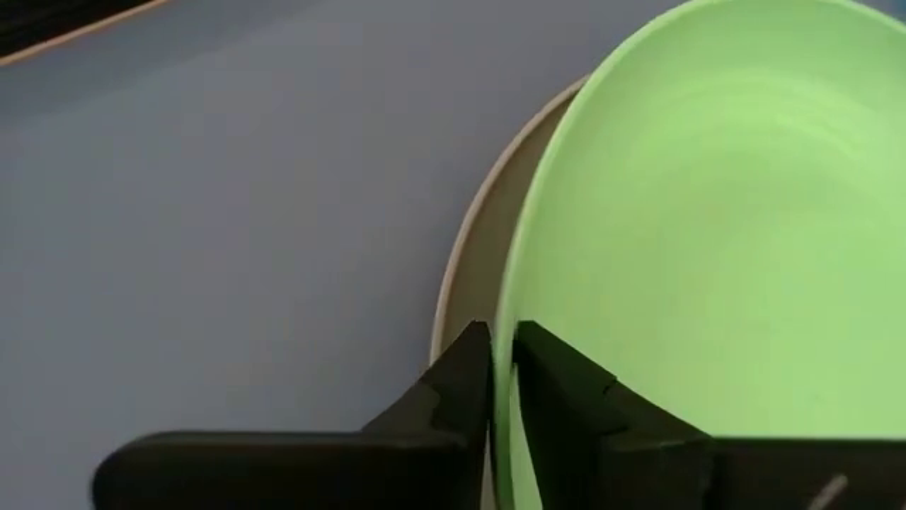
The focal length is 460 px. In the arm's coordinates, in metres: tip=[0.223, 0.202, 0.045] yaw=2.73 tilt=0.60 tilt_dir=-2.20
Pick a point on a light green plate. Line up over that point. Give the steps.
Light green plate: pixel (705, 262)
Going straight down, the gripper lands at: (460, 350)
Offset right in the picture ≈ 0.068 m
Offset up in the picture ≈ 0.024 m
Picture right, in the arm's axes = (cos(yaw), sin(yaw)) = (cos(2.73), sin(2.73)) = (-0.916, 0.400)
Picture up, in the arm's axes = (-sin(yaw), cos(yaw)) = (-0.400, -0.916)
Move = offset right · picture right + offset up · picture up = 0.068 · (-0.916, 0.400) + 0.024 · (-0.400, -0.916) = (-0.072, 0.005) m
Goal = tip + move = (0.223, 0.202) + (-0.072, 0.005) = (0.151, 0.207) m
Length of the move = √((-0.072)² + 0.005²) = 0.072 m
Lined up already (within 0.02 m)? 0.072 ≥ 0.02, so no
